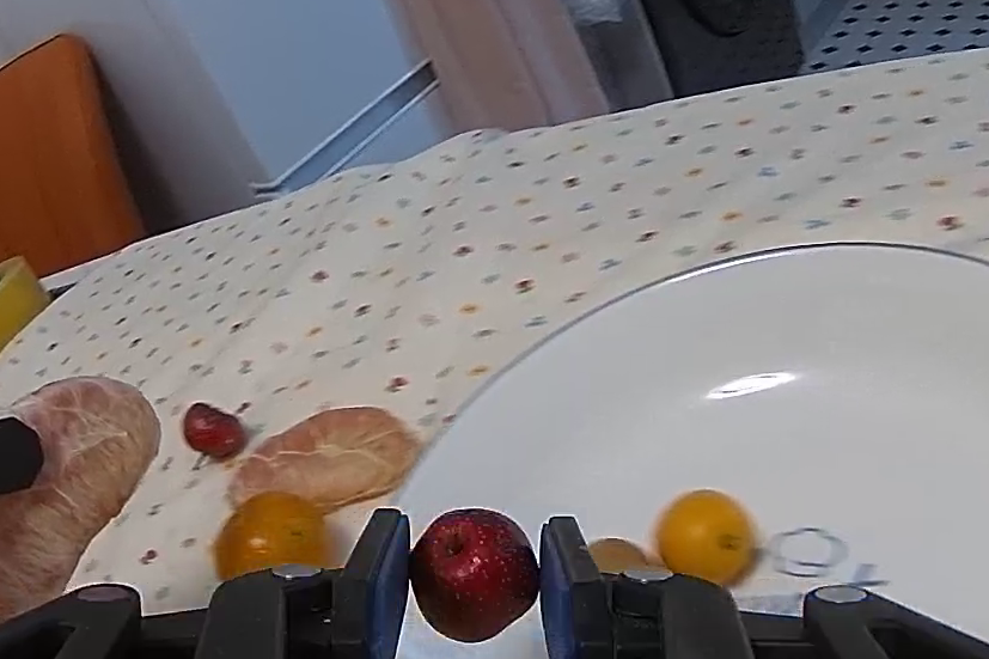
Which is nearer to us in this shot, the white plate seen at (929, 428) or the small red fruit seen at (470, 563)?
the small red fruit

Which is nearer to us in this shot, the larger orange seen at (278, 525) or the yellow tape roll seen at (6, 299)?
the larger orange

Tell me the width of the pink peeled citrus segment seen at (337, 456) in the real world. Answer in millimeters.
35 millimeters

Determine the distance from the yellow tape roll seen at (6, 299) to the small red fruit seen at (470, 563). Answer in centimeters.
55.9 centimeters

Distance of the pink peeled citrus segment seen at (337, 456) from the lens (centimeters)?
31.3 centimeters

